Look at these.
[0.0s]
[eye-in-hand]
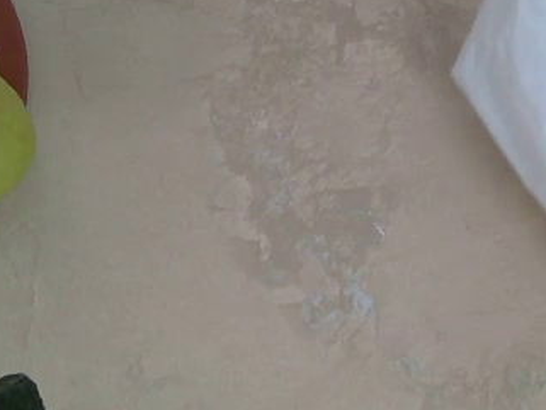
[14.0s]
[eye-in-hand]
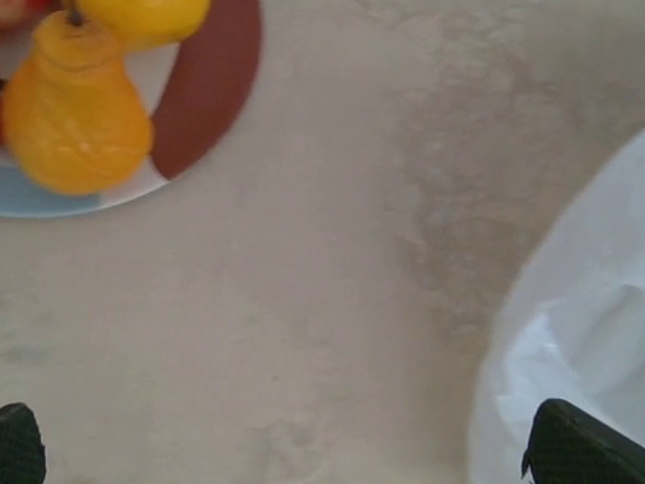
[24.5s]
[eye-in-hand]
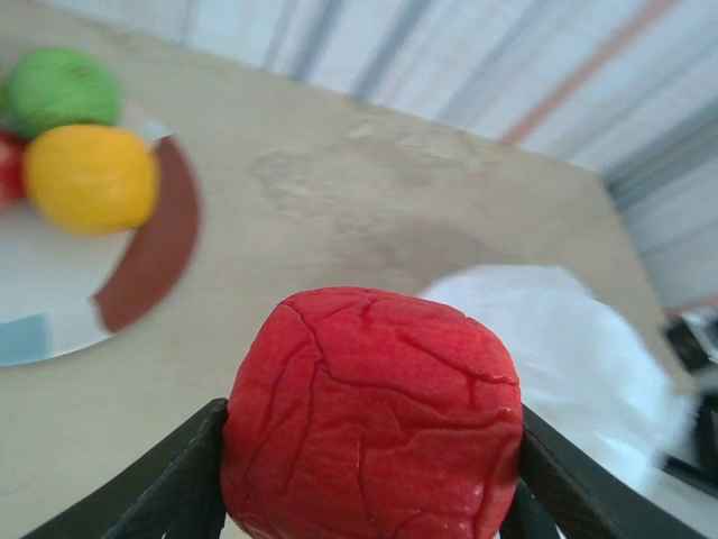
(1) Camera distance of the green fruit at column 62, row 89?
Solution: 29.4 centimeters.
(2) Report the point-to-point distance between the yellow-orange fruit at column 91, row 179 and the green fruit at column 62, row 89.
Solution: 7.9 centimeters.
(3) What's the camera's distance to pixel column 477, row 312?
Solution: 29.9 centimeters.
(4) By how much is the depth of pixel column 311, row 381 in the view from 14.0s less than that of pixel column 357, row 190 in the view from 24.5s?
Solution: 16.5 centimeters.
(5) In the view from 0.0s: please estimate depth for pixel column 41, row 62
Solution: 36.7 centimeters.
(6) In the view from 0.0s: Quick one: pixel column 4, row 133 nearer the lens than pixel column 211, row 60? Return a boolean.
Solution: True
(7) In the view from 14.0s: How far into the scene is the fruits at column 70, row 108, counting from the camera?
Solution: 23.7 centimeters.
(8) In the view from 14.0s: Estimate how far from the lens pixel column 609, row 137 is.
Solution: 44.1 centimeters.
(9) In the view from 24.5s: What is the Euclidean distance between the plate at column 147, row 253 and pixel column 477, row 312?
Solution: 24.9 centimeters.
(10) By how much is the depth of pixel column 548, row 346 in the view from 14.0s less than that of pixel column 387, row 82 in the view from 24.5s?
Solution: 30.1 centimeters.
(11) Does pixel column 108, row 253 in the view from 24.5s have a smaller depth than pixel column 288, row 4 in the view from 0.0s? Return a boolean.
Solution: True
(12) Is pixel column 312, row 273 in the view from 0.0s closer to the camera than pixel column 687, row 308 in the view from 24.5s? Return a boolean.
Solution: True
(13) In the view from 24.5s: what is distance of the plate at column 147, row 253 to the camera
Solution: 33.5 centimeters.
